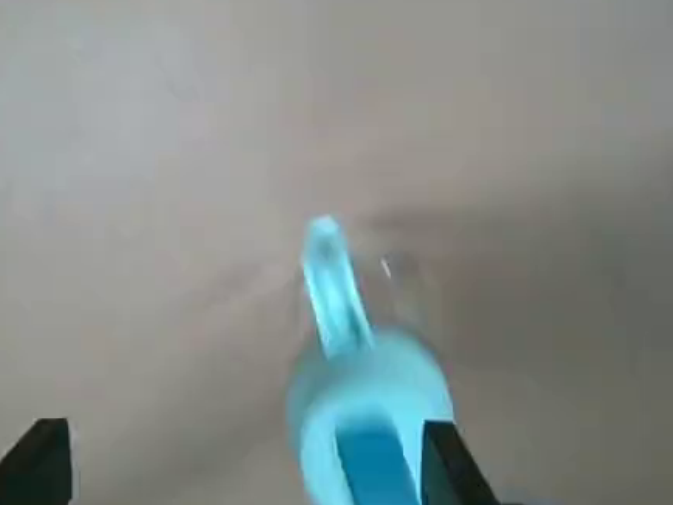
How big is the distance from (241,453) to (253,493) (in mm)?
32

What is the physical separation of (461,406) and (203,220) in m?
0.213

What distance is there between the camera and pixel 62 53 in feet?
1.212

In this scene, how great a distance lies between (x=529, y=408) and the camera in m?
0.416

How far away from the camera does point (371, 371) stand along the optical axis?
21.8 cm

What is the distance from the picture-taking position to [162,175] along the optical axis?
15.16 inches

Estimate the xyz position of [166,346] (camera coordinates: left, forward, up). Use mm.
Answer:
(117, 406, -64)

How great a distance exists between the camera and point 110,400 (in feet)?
1.356

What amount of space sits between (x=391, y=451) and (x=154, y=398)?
254 millimetres

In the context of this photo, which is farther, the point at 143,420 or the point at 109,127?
the point at 143,420

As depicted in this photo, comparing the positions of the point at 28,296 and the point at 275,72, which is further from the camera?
the point at 28,296

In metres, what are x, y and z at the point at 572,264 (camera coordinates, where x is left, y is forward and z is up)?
(-0.150, 0.398, -0.007)

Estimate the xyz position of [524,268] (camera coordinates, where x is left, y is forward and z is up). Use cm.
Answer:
(-12.0, 39.9, -1.0)

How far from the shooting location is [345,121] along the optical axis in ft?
1.246

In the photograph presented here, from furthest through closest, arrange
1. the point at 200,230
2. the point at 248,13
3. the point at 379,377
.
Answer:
1. the point at 200,230
2. the point at 248,13
3. the point at 379,377

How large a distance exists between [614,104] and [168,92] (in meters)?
0.277

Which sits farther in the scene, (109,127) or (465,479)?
(109,127)

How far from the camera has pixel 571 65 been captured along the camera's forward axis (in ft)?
1.231

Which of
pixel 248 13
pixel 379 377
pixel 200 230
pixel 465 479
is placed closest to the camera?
pixel 465 479

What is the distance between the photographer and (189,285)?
0.399 metres

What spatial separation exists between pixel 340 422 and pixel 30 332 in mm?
290

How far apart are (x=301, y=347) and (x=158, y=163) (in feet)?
0.508

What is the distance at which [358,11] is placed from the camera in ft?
1.206
